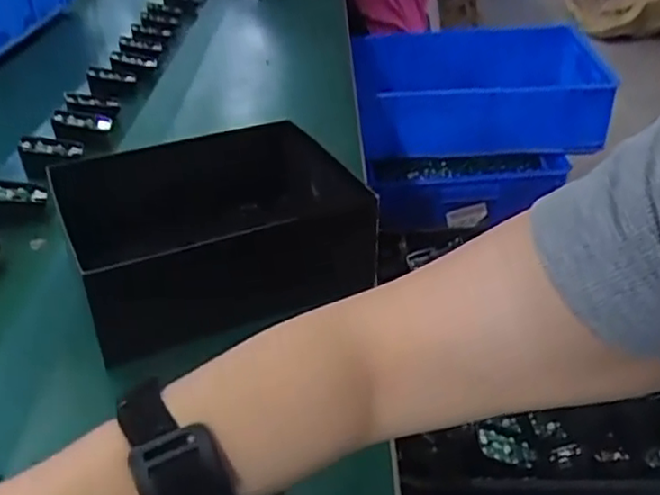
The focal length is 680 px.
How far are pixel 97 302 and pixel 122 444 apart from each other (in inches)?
7.79

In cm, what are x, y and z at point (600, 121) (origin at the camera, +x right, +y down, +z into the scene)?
(46.8, -21.7, 117.5)

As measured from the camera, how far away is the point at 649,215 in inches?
9.70

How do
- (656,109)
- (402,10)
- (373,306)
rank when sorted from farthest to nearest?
(656,109)
(402,10)
(373,306)

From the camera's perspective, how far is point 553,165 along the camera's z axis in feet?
3.875

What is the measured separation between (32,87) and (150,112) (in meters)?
0.165

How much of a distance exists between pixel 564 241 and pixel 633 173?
3.6 centimetres

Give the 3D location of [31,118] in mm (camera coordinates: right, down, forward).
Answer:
(-353, -152, 800)

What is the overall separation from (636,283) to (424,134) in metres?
1.000

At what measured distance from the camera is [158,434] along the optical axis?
11.37 inches

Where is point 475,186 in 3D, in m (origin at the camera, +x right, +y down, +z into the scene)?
(0.262, -0.109, 1.219)

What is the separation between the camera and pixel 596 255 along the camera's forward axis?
257mm

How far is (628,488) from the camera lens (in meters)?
0.595

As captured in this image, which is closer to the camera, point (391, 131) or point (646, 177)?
point (646, 177)

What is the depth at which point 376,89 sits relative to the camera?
1150 millimetres

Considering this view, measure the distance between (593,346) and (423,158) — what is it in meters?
0.998

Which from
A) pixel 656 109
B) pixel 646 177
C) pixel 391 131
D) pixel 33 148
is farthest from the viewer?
pixel 656 109

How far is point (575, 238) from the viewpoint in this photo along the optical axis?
0.264m

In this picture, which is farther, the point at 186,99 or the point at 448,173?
the point at 448,173

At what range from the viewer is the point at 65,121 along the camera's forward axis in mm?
785

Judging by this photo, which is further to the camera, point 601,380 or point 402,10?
point 402,10

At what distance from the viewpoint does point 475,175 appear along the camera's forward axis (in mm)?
1225

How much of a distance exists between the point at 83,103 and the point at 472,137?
69.6 centimetres
